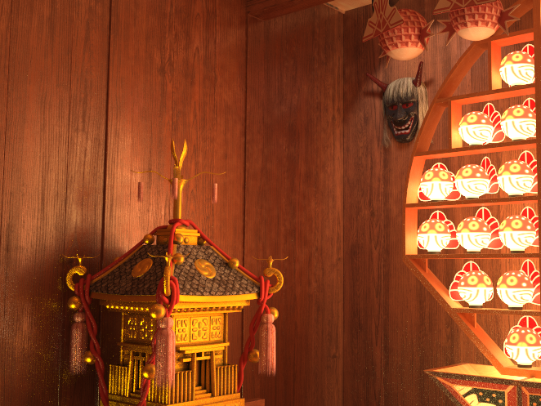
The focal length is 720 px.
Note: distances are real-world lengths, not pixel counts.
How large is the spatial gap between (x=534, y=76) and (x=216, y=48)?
1458 mm

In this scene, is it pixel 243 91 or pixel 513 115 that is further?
pixel 243 91

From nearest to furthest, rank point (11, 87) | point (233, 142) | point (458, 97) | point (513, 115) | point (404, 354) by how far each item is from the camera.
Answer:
1. point (11, 87)
2. point (513, 115)
3. point (458, 97)
4. point (233, 142)
5. point (404, 354)

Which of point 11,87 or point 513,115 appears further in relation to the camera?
point 513,115

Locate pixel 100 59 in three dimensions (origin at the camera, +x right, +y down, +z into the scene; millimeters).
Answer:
(-688, -582, 2937)

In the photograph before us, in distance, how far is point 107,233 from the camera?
2905 mm

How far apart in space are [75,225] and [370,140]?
185cm

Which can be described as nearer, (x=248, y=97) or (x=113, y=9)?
(x=113, y=9)

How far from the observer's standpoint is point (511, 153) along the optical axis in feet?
11.4

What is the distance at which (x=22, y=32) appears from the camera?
106 inches

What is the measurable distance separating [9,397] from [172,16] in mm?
1728

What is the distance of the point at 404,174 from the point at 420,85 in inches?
18.9

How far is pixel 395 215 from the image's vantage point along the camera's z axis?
3884 mm

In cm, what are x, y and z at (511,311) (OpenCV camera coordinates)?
(93, 42, 277)

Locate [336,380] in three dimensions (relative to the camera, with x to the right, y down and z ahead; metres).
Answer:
(0.36, 0.98, 3.98)

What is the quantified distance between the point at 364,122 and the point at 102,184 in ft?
5.62

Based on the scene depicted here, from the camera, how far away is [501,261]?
136 inches

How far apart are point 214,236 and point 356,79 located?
1386mm

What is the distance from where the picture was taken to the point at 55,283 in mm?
2730

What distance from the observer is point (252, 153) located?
140 inches

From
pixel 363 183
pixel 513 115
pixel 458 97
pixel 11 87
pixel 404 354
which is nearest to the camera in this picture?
pixel 11 87

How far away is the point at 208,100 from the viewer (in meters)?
3.38

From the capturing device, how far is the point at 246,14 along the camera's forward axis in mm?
3602
